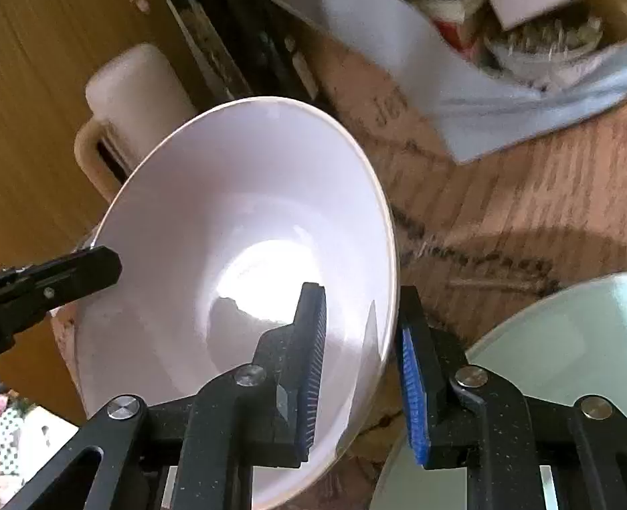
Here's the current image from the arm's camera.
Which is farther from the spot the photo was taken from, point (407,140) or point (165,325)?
Point (407,140).
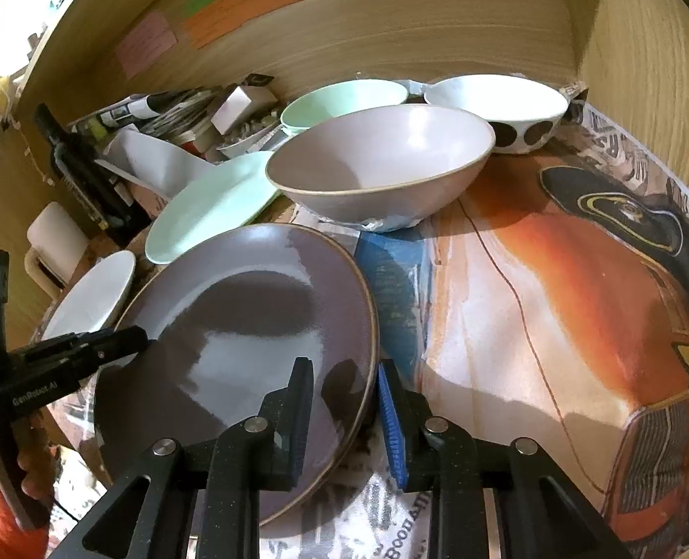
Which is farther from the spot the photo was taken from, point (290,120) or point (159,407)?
Point (290,120).
